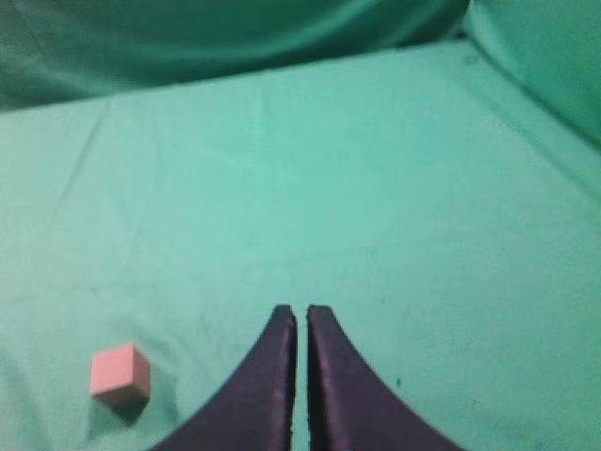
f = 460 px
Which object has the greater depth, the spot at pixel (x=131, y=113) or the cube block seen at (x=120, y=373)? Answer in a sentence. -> In terms of distance to the camera, between the spot at pixel (x=131, y=113) and the cube block seen at (x=120, y=373) the larger belongs to the spot at pixel (x=131, y=113).
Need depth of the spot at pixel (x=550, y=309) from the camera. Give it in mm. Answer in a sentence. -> From the viewpoint of this photo, the spot at pixel (x=550, y=309) is 323 millimetres away.
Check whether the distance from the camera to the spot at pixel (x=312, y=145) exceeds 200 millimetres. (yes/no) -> yes
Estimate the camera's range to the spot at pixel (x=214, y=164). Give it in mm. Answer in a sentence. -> Judging by eye, the spot at pixel (x=214, y=164) is 502 millimetres from the camera.
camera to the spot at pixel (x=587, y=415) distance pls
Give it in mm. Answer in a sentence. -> Relative to the camera, the spot at pixel (x=587, y=415) sits at a depth of 275 millimetres.
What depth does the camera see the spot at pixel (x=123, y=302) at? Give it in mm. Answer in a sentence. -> From the viewpoint of this photo, the spot at pixel (x=123, y=302) is 398 millimetres away.
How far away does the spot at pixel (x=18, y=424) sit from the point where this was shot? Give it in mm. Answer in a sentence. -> From where the picture was taken, the spot at pixel (x=18, y=424) is about 339 millimetres away.
